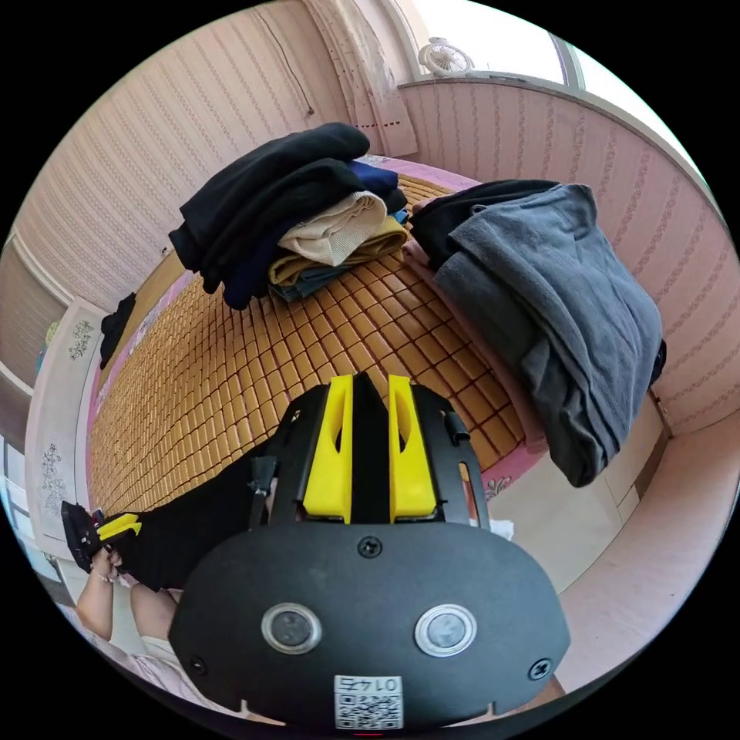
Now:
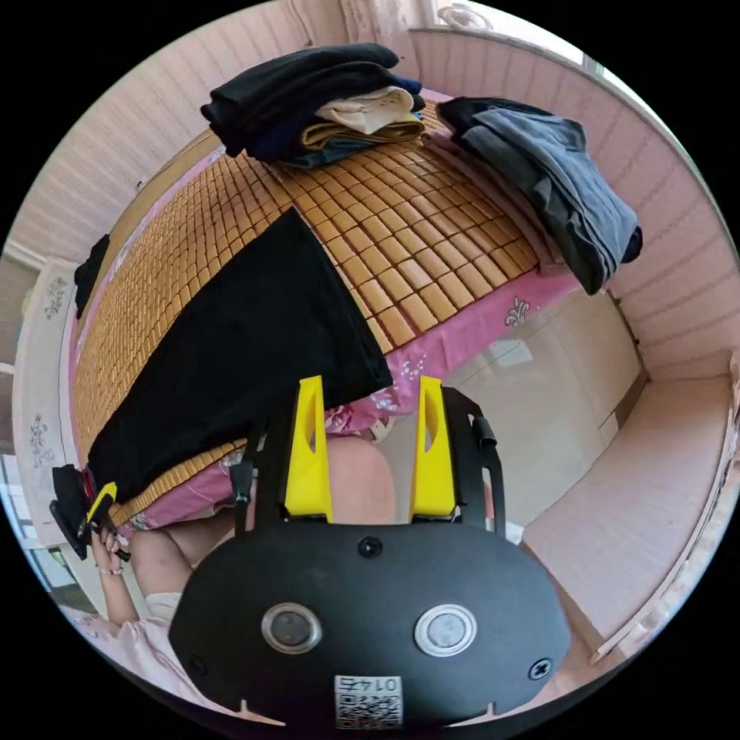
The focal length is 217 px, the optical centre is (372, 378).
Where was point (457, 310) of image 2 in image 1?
hidden
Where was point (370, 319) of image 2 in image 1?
hidden
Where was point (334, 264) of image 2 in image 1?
hidden
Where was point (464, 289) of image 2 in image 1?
hidden
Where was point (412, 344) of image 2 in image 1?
hidden
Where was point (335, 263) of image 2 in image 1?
hidden
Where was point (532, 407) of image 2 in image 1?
[544, 500]
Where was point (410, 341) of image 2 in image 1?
hidden
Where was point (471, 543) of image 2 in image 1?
on the gripper
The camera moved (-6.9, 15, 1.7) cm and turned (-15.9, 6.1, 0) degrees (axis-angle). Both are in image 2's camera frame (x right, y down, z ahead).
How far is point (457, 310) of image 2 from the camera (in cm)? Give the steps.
In image 1: hidden, so can't triangulate
Estimated depth ≈ 21.5 cm
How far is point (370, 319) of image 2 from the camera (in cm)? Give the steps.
In image 1: hidden, so can't triangulate
Estimated depth ≈ 22.7 cm
